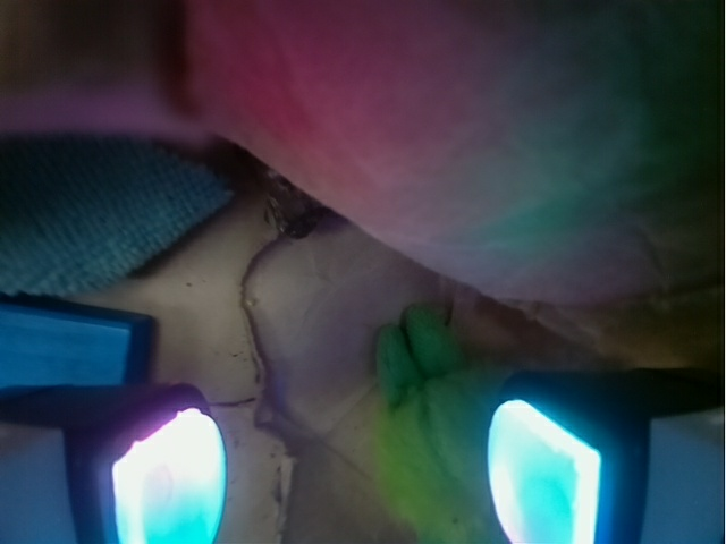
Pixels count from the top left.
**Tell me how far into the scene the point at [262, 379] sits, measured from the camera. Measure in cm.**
I'd estimate 10.7cm.

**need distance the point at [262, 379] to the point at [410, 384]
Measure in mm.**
Estimated: 42mm.

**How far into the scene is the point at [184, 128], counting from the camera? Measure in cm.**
Around 8.5cm.

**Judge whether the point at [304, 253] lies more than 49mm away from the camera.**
Yes.

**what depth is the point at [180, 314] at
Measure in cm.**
Maybe 10.3cm.

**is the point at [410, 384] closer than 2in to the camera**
No.

